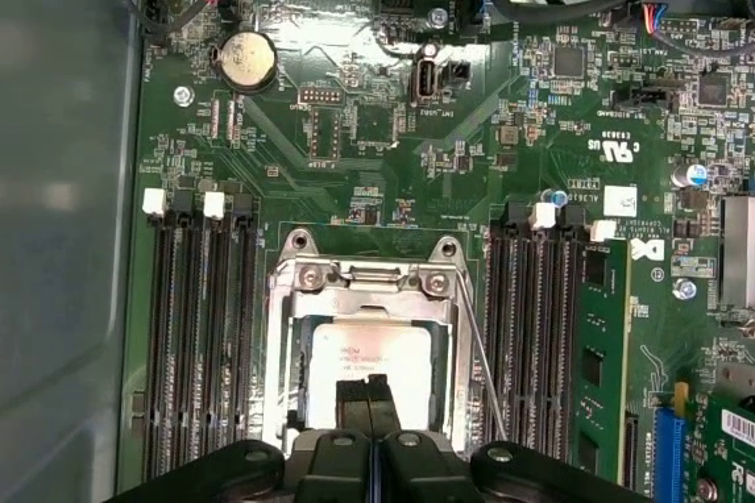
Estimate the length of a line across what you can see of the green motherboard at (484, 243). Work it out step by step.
True size ~ 22.4 cm
Opposite edges: (134, 237), (721, 248)
Apparent size = sqrt((721 - 134)**2 + (248 - 237)**2) = 587 px
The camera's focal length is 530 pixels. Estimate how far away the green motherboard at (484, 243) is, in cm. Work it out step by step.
Depth = focal length * true size / apparent size = 530 * 22.4 / 587 = 20.2 cm
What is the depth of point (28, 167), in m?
0.13
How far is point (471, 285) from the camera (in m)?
0.20
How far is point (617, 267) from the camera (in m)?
0.17
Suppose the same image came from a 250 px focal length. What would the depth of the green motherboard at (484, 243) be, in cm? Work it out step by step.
Depth = focal length * true size / apparent size = 250 * 22.4 / 587 = 9.5 cm
